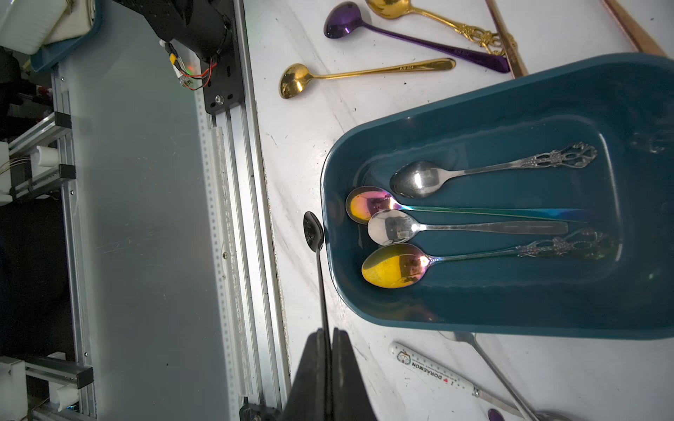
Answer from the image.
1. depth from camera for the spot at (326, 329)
101 millimetres
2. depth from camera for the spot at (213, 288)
372 millimetres
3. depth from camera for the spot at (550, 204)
203 millimetres
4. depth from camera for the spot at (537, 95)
173 millimetres
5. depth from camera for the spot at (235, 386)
356 millimetres
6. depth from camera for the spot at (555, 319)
165 millimetres
